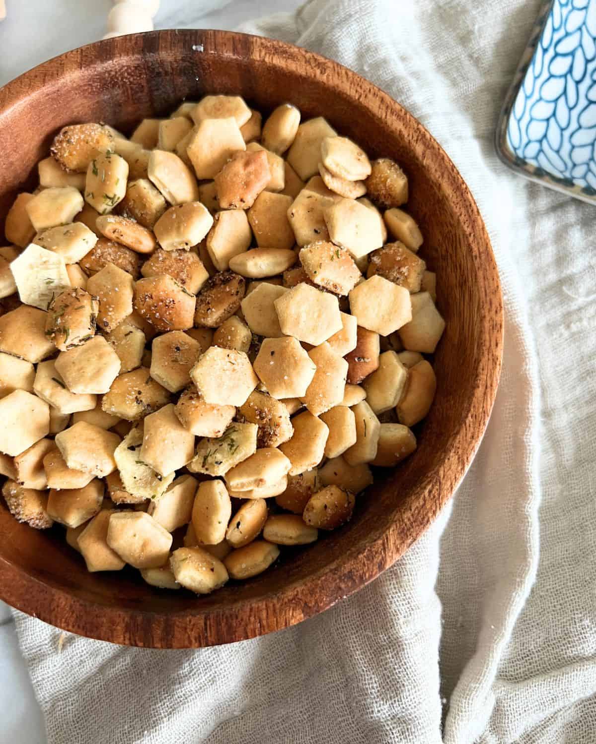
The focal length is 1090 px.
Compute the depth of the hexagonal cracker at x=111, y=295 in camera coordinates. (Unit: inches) 11.6 inches
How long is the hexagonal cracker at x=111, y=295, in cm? 1.8 centimeters
